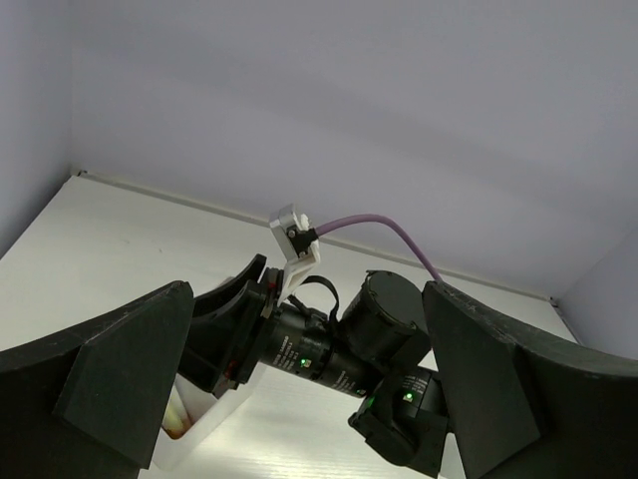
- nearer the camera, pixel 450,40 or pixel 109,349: pixel 109,349
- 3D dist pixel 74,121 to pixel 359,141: 50 centimetres
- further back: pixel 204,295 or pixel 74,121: pixel 74,121
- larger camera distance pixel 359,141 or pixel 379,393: pixel 359,141
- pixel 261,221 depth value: 80 centimetres
